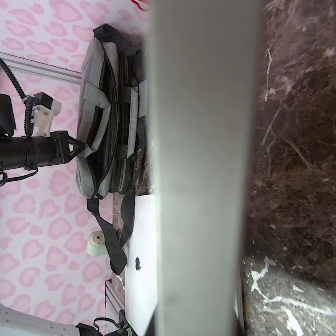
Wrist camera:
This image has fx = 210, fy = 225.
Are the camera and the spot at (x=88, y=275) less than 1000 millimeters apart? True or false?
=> true
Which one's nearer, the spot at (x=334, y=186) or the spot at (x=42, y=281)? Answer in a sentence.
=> The spot at (x=334, y=186) and the spot at (x=42, y=281) differ in depth, and the closer of them is the spot at (x=334, y=186).
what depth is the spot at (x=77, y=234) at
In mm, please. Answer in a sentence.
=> From the viewpoint of this photo, the spot at (x=77, y=234) is 837 millimeters away.
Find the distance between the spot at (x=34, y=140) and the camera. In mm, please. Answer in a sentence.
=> Along the camera's viewing axis, the spot at (x=34, y=140) is 454 millimeters out.
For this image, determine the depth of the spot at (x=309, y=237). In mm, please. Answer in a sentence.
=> Seen from the camera, the spot at (x=309, y=237) lies at a depth of 184 millimeters.
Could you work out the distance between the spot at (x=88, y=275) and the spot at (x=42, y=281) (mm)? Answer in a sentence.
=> The straight-line distance between the spot at (x=88, y=275) and the spot at (x=42, y=281) is 145 millimeters.
